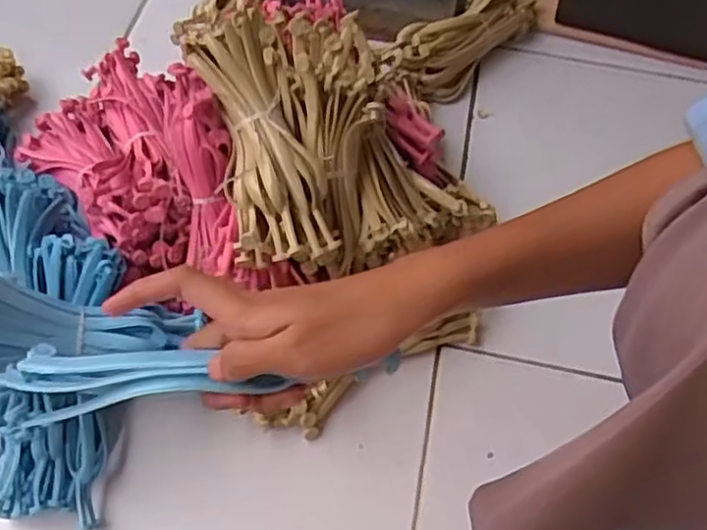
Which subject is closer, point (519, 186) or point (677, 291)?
point (677, 291)

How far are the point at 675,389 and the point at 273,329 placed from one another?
0.521ft

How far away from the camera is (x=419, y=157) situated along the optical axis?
611mm

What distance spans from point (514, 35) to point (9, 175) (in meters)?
0.548

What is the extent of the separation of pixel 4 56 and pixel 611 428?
669mm

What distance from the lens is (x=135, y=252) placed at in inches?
22.45

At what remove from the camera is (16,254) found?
547mm

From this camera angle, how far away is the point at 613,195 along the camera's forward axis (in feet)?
1.205

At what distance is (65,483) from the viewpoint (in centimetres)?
52.0

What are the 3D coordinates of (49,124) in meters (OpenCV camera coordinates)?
(-0.280, -0.130, 0.644)

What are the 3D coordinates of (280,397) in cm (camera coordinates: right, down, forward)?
(-3.6, 6.6, 35.0)

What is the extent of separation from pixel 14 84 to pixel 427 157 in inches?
16.28

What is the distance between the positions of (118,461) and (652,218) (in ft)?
1.414

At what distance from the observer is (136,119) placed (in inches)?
24.07

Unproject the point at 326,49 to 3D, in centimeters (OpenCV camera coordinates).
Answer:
(-2.1, -16.4, 54.2)

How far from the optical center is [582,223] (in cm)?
35.2

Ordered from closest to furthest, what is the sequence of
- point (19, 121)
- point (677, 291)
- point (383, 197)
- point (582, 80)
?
point (677, 291)
point (383, 197)
point (19, 121)
point (582, 80)

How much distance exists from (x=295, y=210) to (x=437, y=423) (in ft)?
0.696

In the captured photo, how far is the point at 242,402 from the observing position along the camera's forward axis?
1.129 feet

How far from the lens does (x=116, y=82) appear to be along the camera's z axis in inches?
25.06

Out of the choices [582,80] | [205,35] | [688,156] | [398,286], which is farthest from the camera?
[582,80]

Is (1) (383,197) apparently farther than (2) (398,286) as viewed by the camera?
Yes

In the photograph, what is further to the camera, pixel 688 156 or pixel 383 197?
pixel 383 197
